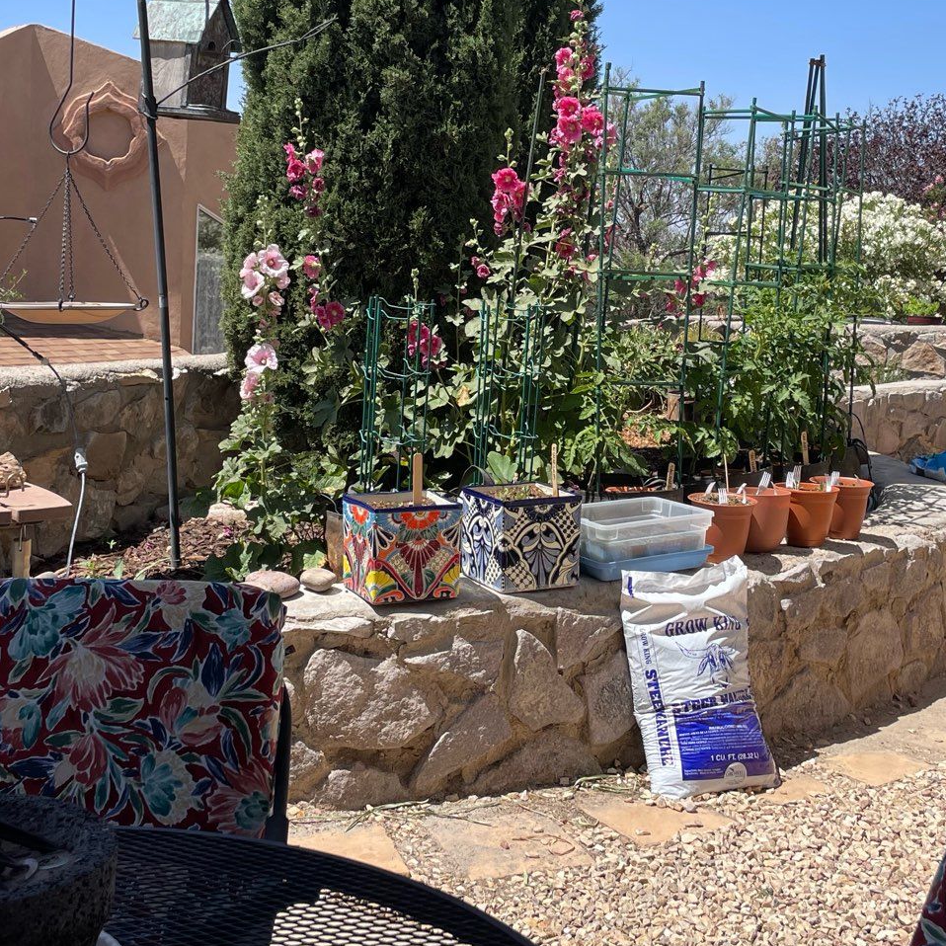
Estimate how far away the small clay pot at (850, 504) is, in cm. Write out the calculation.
Opposite edges: (856, 477), (844, 539)
Actual size: about 20.1 cm
Size in the image = sqrt((856 - 844)^2 + (539 - 477)^2) = 63 px
Focal length: about 1260 px
Depth = focal length * actual size / size in the image = 1260 * 20.1 / 63 = 402.0 cm
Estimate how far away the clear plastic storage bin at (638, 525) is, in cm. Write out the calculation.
Opposite edges: (581, 533), (712, 517)
Actual size: about 36.2 cm
Size in the image = sqrt((712 - 581)^2 + (533 - 517)^2) = 132 px
Depth = focal length * actual size / size in the image = 1260 * 36.2 / 132 = 345.5 cm
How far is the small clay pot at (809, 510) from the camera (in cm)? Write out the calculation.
Opposite edges: (812, 481), (812, 547)
Actual size: about 20.3 cm
Size in the image = 547 - 481 = 66 px
Depth = focal length * actual size / size in the image = 1260 * 20.3 / 66 = 387.5 cm
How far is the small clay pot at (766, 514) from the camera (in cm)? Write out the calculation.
Opposite edges: (773, 485), (764, 552)
Actual size: about 20.3 cm
Size in the image = sqrt((773 - 764)^2 + (552 - 485)^2) = 68 px
Depth = focal length * actual size / size in the image = 1260 * 20.3 / 68 = 376.1 cm
